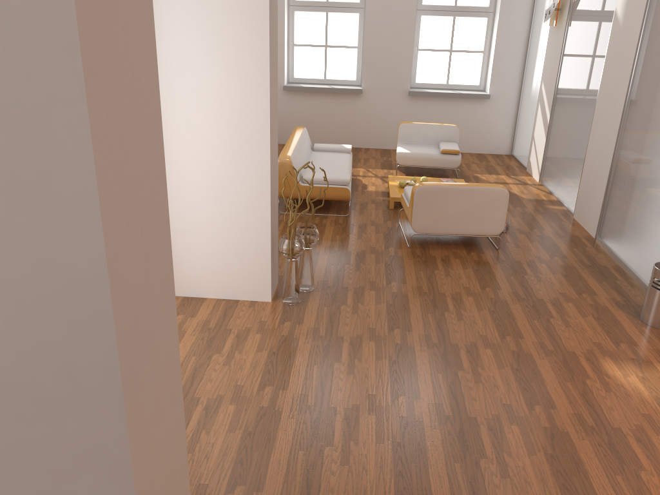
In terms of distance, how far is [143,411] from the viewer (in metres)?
1.88

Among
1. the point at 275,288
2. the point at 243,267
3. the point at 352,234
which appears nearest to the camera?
the point at 243,267

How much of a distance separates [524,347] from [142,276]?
9.79ft

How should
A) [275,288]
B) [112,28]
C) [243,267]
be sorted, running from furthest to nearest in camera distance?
1. [275,288]
2. [243,267]
3. [112,28]

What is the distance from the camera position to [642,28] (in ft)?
17.3

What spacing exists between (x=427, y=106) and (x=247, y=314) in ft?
21.2

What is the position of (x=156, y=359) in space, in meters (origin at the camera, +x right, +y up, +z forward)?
(-0.60, -0.39, 1.98)

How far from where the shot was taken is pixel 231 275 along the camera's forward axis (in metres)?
4.44

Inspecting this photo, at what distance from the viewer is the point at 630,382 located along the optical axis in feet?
11.9

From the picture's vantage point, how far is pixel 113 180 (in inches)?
61.3

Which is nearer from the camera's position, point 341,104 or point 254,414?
point 254,414

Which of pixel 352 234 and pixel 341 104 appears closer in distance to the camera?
pixel 352 234

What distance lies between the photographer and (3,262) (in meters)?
1.57

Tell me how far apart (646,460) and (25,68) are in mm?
3261

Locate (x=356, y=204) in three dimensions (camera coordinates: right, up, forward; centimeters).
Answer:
(32, 52, 692)

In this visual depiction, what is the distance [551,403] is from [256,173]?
8.08 ft

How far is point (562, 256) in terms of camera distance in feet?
18.3

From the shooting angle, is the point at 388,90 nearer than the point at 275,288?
No

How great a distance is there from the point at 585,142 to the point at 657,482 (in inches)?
180

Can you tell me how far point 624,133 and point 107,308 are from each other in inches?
213

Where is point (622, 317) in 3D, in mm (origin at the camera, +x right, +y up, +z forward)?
(2278, -544, 4444)

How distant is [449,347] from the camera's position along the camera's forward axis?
396cm

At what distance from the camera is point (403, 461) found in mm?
2916
